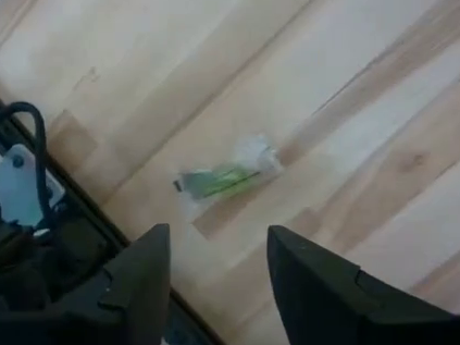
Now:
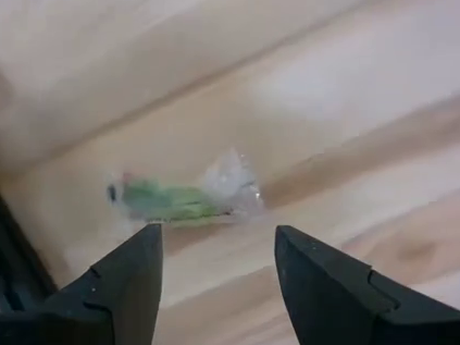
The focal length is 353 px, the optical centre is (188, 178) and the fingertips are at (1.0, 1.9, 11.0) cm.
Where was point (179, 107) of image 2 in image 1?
[204, 112]
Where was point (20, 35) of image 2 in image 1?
[91, 105]
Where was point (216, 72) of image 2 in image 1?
[226, 80]
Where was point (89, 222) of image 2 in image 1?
[167, 211]
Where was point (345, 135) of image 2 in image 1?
[326, 94]
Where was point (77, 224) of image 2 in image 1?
[160, 216]
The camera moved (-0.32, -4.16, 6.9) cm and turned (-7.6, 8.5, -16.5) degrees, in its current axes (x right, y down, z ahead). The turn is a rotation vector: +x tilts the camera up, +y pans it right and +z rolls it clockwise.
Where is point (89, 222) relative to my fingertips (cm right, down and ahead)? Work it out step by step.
Same point in image 1: (167, 211)
Lens distortion: small
Without the rotation = (167, 211) rotated by (7.6, -8.5, 16.5) degrees = (112, 150)
Shift in y = 150 - 222 = -72 px
Pixels from centre = 150 - 178 = -28 px
Depth = (focal length * move down - pixels from centre * move ahead) / shift = (353 * (-4.16) - (-28) * 6.9) / (-72) = (-1468.48 - (-193.2)) / (-72) = -1275.28 / (-72) = 17.7 cm
Right of the camera = (x - centre x) * depth / focal length = (89 - 188) * 17.7 / 353 = -5.0 cm
Down from the camera = (y - centre y) * depth / focal length = (222 - 178) * 17.7 / 353 = 2.2 cm
Offset = (right, down, depth) - fingertips = (-5.0, 2.2, 17.7) - (1.0, 1.9, 11.0) = (-6.0, 0.3, 6.7) cm
Is that point where the fingertips would close? no
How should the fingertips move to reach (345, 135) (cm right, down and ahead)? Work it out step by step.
Same point in image 1: (326, 94)
Lens distortion: small
Without the rotation = (326, 94) rotated by (7.6, -8.5, 16.5) degrees = (297, 84)
Shift in y = 84 - 135 = -51 px
Pixels from centre = 84 - 178 = -94 px
Depth = (focal length * move down - pixels from centre * move ahead) / shift = (353 * (-4.16) - (-94) * 6.9) / (-51) = (-1468.48 - (-648.6)) / (-51) = -819.88 / (-51) = 16.1 cm
Right of the camera = (x - centre x) * depth / focal length = (345 - 188) * 16.1 / 353 = 7.2 cm
Down from the camera = (y - centre y) * depth / focal length = (135 - 178) * 16.1 / 353 = -2.0 cm
Offset = (right, down, depth) - fingertips = (7.2, -2.0, 16.1) - (1.0, 1.9, 11.0) = (6.2, -3.9, 5.1) cm
Is that point where the fingertips would close? no
